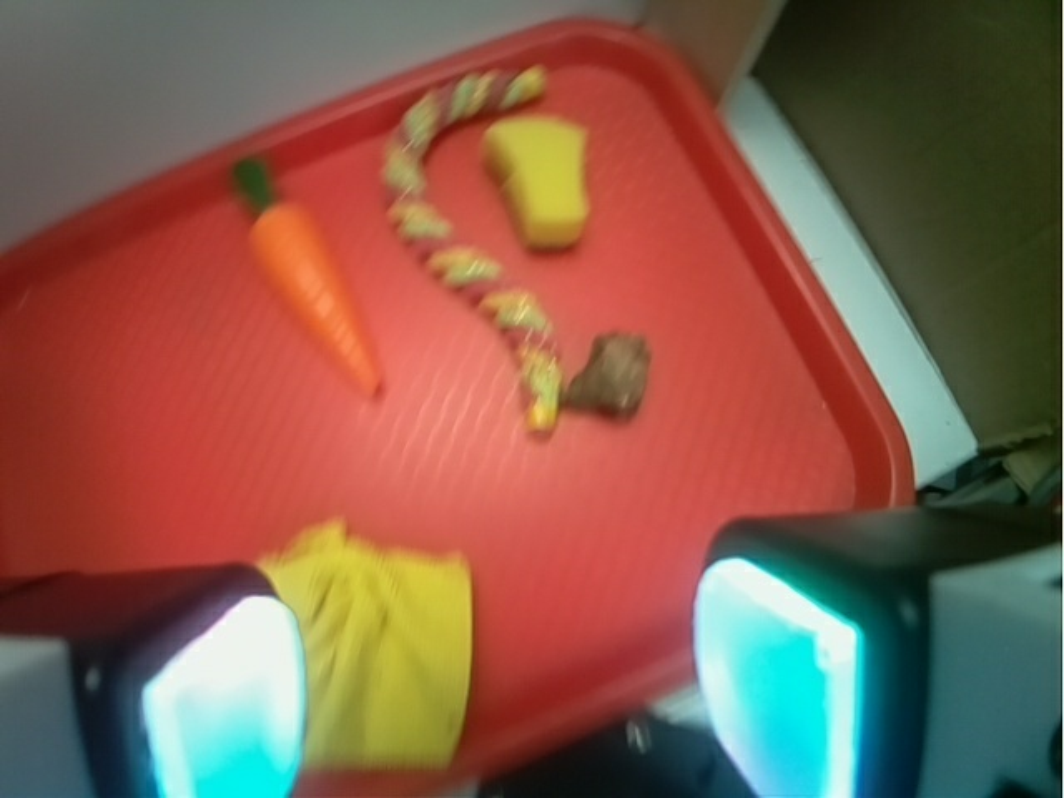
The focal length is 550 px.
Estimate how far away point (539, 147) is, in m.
0.239
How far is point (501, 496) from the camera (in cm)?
23.6
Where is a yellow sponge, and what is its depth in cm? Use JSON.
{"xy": [539, 182], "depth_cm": 23.5}
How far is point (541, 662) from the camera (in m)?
0.222
